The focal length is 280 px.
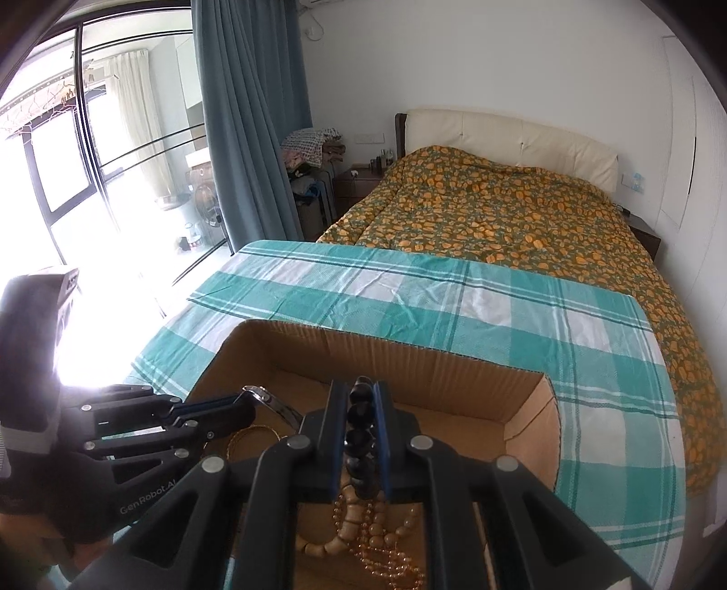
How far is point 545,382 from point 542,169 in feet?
6.29

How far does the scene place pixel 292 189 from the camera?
1804 mm

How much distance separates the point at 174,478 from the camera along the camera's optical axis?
0.276 feet

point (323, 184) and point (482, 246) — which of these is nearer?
point (482, 246)

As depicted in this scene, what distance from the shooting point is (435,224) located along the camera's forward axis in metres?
1.22

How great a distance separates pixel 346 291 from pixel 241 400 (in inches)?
11.60

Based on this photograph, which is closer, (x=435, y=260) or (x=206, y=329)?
(x=206, y=329)

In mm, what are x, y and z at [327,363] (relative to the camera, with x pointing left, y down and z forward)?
(31, 49, 275)

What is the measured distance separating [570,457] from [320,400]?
282mm

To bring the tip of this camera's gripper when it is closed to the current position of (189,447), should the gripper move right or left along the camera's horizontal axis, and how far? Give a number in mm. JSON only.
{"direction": "left", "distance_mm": 87}

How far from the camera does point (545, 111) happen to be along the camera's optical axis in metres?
1.24

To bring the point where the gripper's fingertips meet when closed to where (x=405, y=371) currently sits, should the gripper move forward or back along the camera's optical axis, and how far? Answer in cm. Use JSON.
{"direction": "forward", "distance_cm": 11.0}

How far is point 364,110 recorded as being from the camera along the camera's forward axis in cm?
181.5

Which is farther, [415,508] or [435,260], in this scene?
[435,260]

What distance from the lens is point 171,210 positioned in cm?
224.5

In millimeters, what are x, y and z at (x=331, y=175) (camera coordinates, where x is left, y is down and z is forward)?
(221, -1115, 2051)

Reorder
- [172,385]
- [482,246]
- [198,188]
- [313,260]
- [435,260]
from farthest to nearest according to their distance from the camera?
[198,188]
[482,246]
[313,260]
[435,260]
[172,385]

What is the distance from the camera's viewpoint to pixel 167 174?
85.78 inches

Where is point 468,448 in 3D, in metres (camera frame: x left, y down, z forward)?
(-0.106, 0.130, 0.233)

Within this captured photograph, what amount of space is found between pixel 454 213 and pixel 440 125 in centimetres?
86.9

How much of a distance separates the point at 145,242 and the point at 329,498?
3054mm

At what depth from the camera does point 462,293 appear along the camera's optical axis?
1.328ft

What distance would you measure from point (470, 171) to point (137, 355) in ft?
6.09

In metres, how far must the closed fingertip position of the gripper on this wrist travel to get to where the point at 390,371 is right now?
0.12

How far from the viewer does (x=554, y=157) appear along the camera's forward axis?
133.0 centimetres

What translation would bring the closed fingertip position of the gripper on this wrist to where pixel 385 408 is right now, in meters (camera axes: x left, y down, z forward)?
(-0.009, -0.003, -0.033)

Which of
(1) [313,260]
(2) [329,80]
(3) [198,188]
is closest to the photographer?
(1) [313,260]
